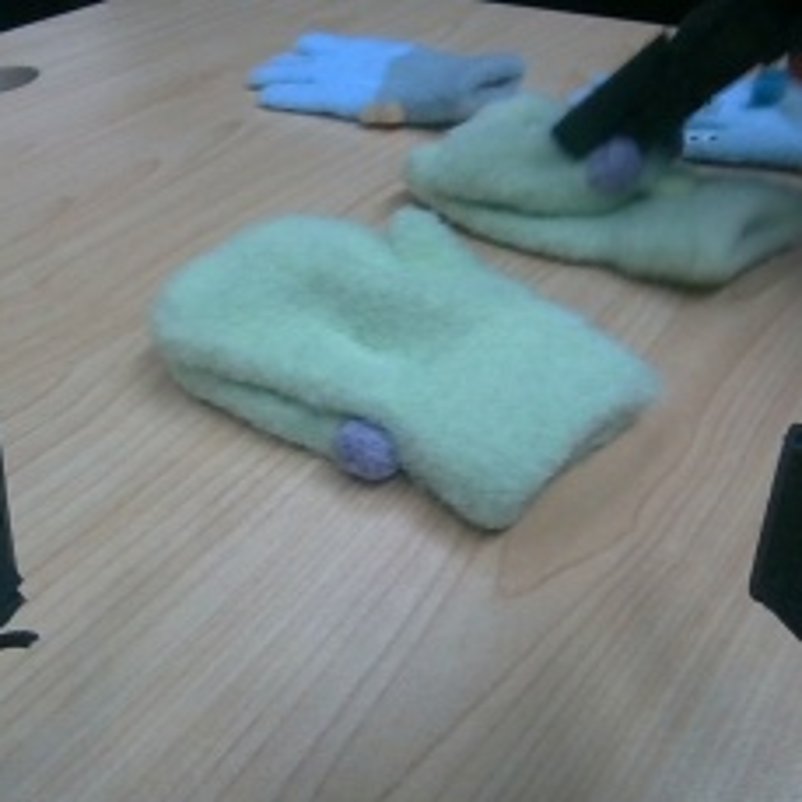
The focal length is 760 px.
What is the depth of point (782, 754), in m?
0.121
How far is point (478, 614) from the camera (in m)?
0.144
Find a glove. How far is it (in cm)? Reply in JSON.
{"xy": [365, 78], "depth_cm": 34.4}
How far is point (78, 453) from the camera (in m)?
0.185
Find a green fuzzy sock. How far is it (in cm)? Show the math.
Pixel: (695, 225)
Endpoints: (438, 140), (764, 257)
Apparent size = √((764 - 438)² + (257 - 140)²) = 346 px
Physical size ≈ 10.7 cm
Distance from the camera = focal length × physical size / apparent size = 760 × 10.7 / 346 = 23.5 cm
